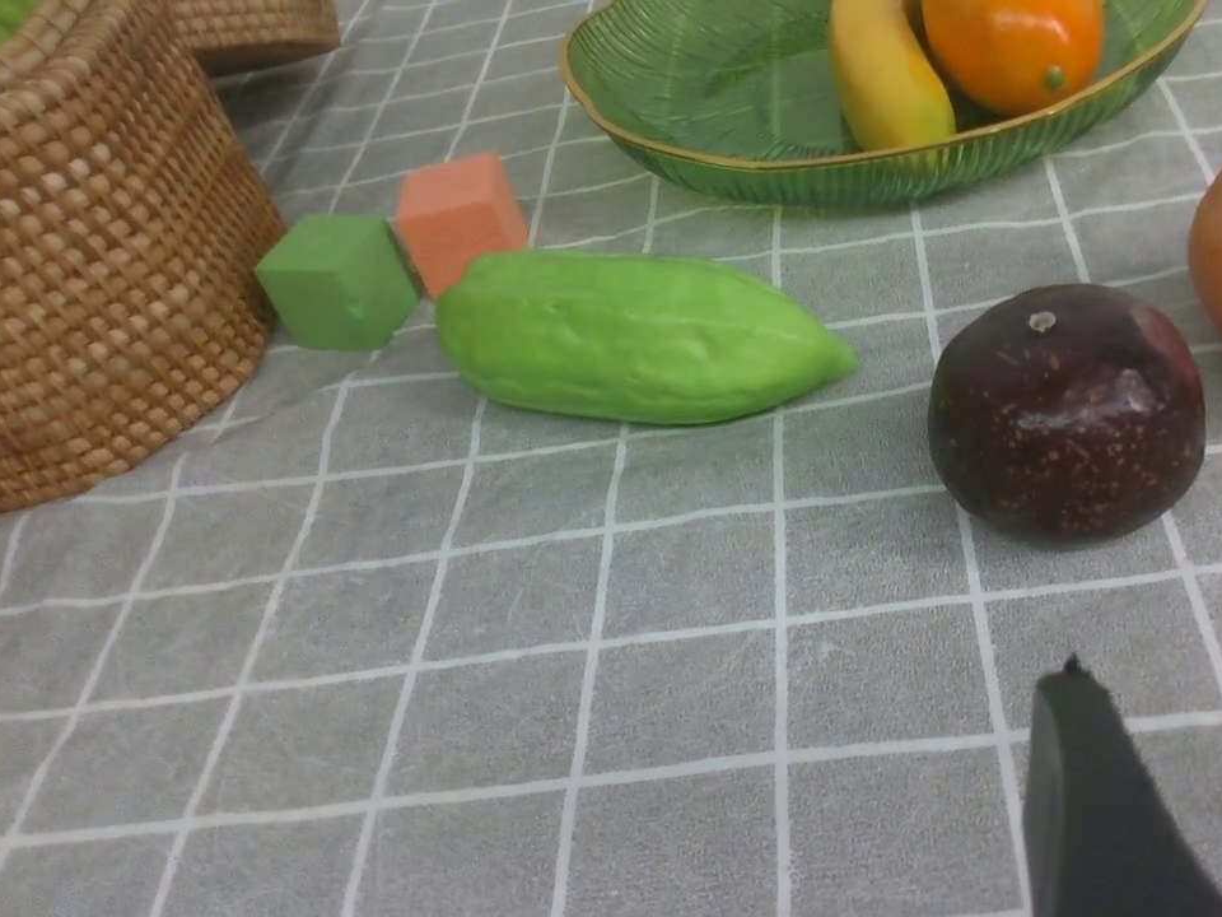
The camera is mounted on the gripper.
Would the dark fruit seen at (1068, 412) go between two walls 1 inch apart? No.
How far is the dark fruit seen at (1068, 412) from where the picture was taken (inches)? 10.0
